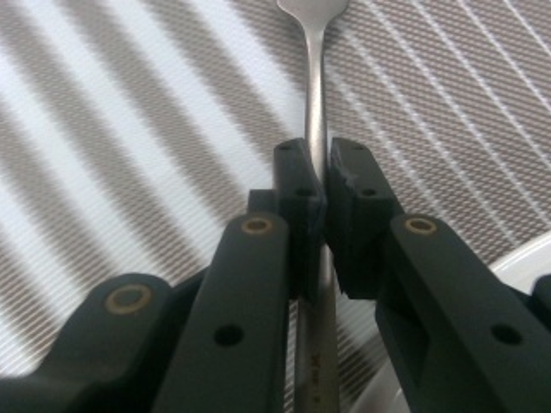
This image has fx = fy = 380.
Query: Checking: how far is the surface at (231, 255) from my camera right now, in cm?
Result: Maybe 6.9 centimeters.
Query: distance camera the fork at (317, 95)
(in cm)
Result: Looks like 11.9 centimeters.
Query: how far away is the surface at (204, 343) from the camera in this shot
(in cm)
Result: The surface at (204, 343) sits about 5.1 centimeters away.
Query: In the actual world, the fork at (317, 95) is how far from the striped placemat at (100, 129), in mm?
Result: Roughly 71 millimeters.
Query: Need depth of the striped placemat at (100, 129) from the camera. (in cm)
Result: I'd estimate 12.4 centimeters.
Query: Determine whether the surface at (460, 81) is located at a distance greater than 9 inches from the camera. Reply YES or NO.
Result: NO
